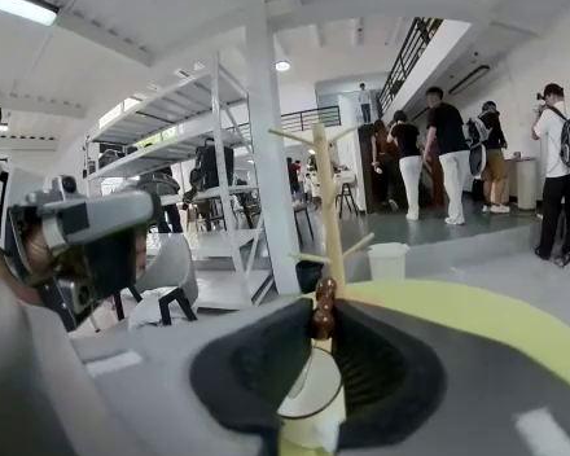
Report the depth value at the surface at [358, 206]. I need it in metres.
Roughly 3.70 m from the viewpoint.
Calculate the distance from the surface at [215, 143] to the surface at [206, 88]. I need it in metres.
About 0.63 m, straight-line.
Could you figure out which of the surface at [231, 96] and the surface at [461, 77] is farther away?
I'd go with the surface at [461, 77].
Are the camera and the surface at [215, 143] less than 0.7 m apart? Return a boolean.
False
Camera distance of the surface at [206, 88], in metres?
The surface at [206, 88] sits about 1.42 m away.
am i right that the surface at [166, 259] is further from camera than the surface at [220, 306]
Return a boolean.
False
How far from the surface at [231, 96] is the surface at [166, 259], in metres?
Around 1.55 m, point to point.
